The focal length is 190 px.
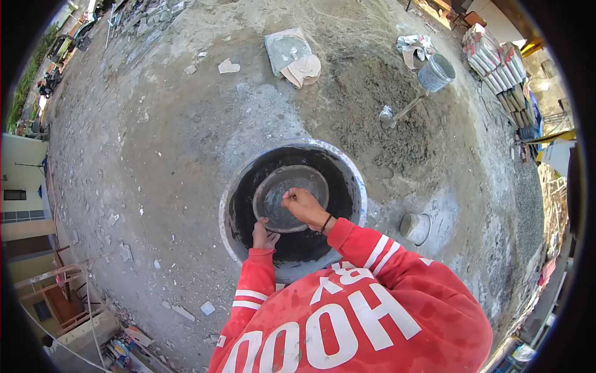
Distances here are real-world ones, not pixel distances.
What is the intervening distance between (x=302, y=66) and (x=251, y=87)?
0.501 metres

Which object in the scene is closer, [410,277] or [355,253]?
[410,277]

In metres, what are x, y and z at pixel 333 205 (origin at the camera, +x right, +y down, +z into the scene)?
(0.207, 0.066, 0.943)

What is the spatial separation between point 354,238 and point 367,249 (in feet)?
0.128

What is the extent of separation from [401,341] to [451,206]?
2.083m

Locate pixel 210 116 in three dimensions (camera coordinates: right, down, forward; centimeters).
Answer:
(-73.2, -67.8, 151.2)

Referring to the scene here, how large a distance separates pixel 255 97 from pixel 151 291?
98.70 inches

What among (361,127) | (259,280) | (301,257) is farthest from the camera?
(361,127)

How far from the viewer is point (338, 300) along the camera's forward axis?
27.2 cm

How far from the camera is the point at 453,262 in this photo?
149.0cm

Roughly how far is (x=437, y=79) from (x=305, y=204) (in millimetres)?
1944

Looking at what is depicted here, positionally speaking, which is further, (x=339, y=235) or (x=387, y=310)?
(x=339, y=235)

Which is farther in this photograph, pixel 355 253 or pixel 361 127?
pixel 361 127

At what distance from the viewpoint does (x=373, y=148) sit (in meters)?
1.461

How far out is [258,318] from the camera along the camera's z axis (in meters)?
0.302

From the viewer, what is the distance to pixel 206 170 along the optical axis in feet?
4.875

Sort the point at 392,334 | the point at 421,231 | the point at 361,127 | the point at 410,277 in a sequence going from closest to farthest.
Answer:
the point at 392,334
the point at 410,277
the point at 421,231
the point at 361,127

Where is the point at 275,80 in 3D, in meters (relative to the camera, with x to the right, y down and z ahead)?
(-0.148, -1.017, 1.532)

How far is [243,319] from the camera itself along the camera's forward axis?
1.266 feet

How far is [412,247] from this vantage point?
145.6 cm

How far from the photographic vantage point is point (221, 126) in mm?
1523

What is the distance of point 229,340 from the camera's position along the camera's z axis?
32.4 cm

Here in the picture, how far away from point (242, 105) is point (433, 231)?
2.184m
